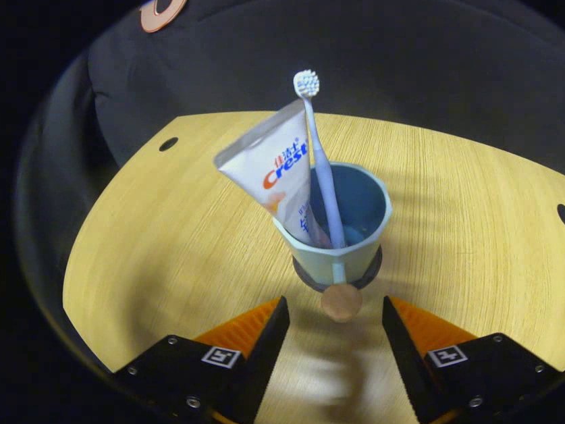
- Looking at this photo, what's the depth of the wooden desktop at (168, 246)?
A) 35 centimeters
B) 16 centimeters
- A
- What's nearer the camera in this picture, the surface at (470, 98) or the surface at (478, 181)?
A) the surface at (470, 98)
B) the surface at (478, 181)
- A
- The surface at (397, 183) is how far from the camera?
A) 106 centimeters
B) 32 centimeters
C) 58 centimeters
- B
